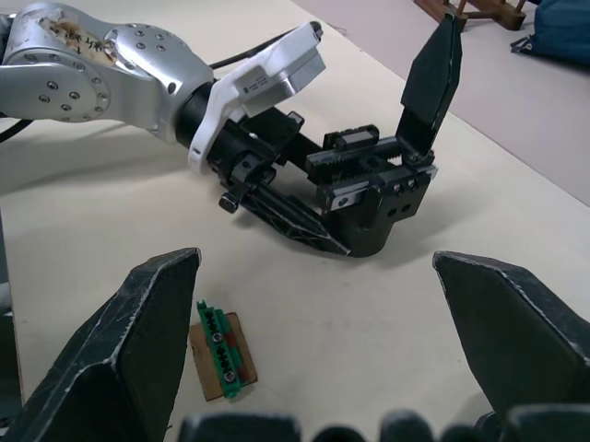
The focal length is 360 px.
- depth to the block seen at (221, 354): 18.6 cm
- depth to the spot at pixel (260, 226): 24.9 cm
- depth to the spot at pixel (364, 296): 21.9 cm
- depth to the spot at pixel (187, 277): 9.7 cm
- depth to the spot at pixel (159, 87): 22.6 cm
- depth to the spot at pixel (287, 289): 21.9 cm
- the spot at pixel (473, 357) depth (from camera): 8.6 cm
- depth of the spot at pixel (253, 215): 25.6 cm
